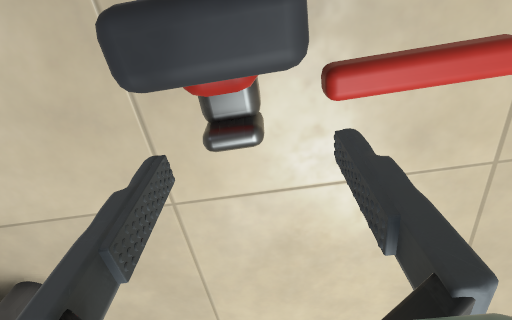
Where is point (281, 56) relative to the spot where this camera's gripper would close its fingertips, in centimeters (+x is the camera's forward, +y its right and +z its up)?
(1.8, 1.7, 5.5)

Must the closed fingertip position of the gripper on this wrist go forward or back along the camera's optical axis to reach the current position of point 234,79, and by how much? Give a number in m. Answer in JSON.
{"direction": "forward", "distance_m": 0.045}

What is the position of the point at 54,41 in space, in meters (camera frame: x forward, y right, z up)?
(0.397, -0.289, 0.170)

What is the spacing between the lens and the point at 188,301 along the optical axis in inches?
27.34

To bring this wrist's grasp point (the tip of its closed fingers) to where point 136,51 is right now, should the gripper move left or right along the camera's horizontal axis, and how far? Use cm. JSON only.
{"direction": "left", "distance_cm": 6.2}

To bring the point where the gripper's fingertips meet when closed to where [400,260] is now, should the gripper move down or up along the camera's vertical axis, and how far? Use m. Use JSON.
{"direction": "down", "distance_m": 0.031}

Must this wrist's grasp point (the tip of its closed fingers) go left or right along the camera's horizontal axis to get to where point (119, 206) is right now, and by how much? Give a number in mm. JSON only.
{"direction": "left", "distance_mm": 46}

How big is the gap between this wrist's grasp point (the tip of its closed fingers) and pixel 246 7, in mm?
76

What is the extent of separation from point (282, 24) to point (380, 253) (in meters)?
0.60

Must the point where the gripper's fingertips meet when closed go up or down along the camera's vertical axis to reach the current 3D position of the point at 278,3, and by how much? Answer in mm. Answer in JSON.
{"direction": "up", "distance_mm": 77}

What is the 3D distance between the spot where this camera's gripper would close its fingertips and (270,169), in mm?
370

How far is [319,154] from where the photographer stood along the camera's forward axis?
0.49 metres

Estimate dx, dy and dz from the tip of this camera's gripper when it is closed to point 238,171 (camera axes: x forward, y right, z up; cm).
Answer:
(37.1, -3.0, -2.3)

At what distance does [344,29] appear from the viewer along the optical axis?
0.39 metres

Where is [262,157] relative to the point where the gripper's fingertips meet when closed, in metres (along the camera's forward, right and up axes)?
(0.356, 0.014, 0.003)

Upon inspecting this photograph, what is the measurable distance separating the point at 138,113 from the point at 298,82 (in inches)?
10.31

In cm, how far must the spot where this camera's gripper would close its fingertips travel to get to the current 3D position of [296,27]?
7.3

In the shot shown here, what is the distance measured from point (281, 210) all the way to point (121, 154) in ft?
1.03

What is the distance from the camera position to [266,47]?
149mm

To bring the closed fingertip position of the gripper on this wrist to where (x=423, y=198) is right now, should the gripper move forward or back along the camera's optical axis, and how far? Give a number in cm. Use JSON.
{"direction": "back", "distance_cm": 5.6}
